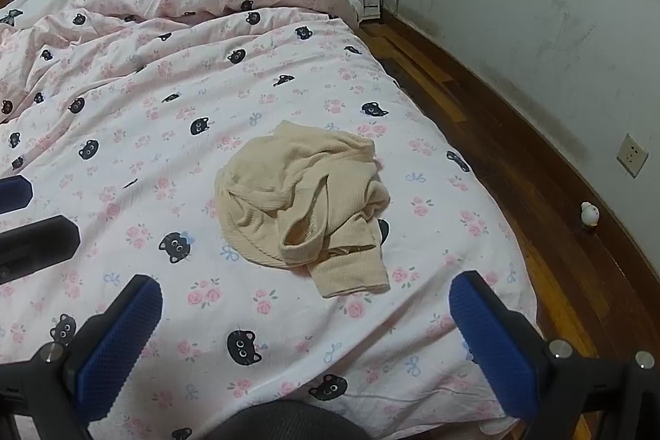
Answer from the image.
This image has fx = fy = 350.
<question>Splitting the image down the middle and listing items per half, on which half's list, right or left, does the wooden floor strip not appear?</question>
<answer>left</answer>
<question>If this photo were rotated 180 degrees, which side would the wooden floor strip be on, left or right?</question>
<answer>left</answer>
